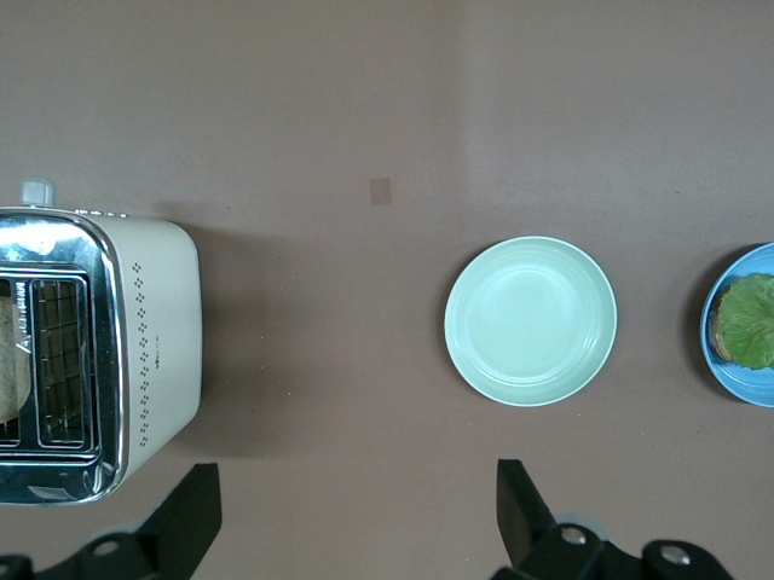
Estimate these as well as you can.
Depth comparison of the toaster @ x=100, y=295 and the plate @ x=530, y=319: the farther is the plate.
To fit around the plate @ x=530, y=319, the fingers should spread 7.8 in.
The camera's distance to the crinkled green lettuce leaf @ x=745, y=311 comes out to 20.9 in.
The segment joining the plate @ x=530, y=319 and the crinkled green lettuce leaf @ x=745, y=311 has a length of 9.5 in.
